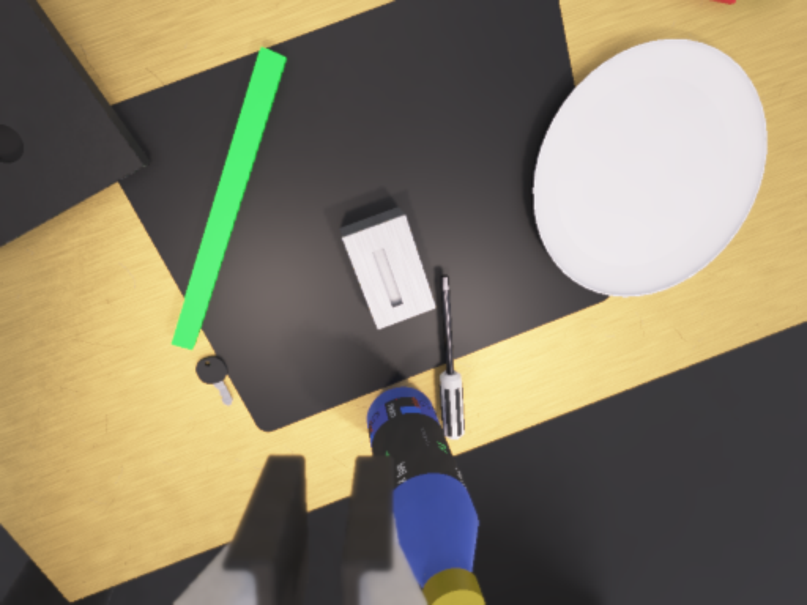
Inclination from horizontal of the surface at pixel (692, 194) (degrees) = 0
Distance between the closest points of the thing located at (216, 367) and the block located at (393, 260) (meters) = 0.11
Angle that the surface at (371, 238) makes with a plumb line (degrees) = 89
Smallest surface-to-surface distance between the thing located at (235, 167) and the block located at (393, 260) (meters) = 0.07
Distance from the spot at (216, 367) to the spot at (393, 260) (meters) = 0.15
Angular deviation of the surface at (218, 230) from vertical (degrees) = 90
